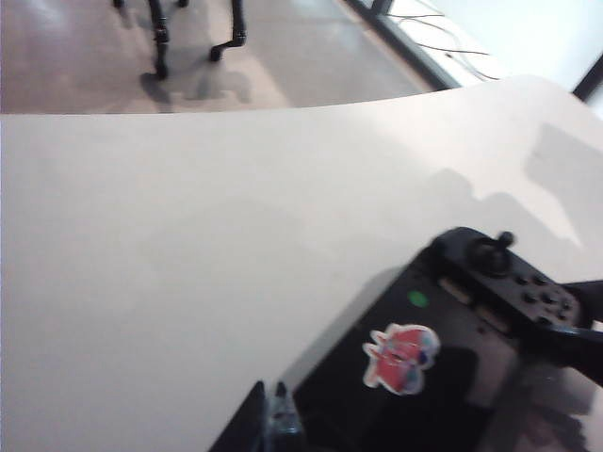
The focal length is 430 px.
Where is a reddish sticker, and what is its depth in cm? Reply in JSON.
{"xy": [405, 350], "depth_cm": 23.2}
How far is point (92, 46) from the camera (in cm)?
152.6
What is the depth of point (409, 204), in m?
0.346
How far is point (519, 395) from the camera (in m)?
0.250
